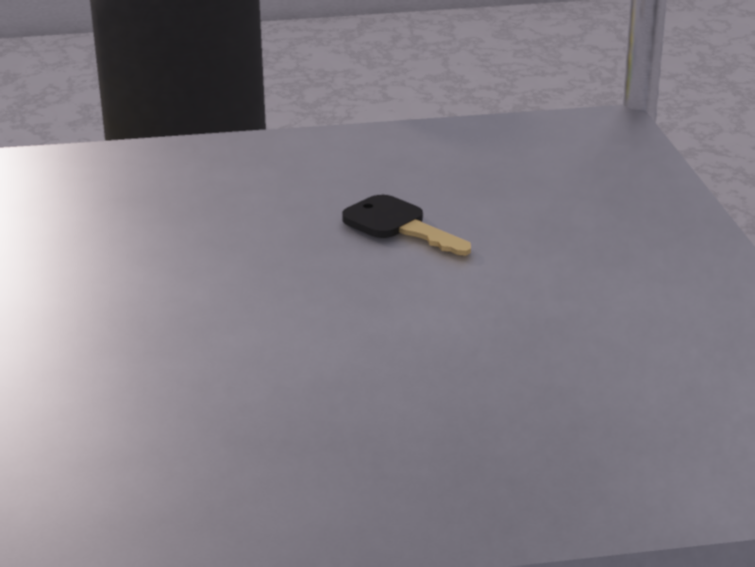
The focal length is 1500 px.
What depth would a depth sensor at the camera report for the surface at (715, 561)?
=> 1.3 ft
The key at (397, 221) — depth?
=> 1.8 ft
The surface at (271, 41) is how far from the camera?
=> 11.9 ft
